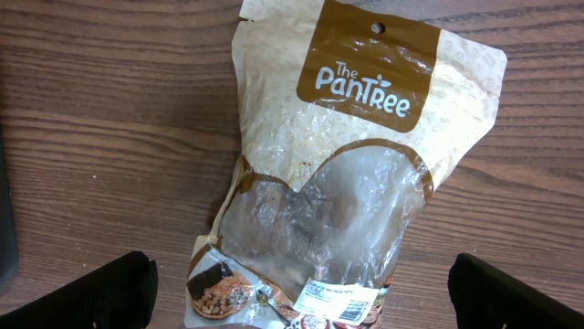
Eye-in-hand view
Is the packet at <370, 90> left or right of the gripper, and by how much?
right 0.042 m
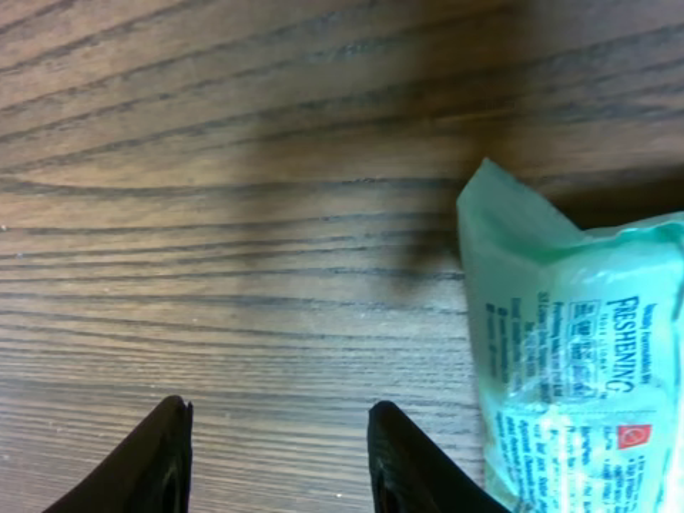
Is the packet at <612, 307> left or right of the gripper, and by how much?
right 0.054 m
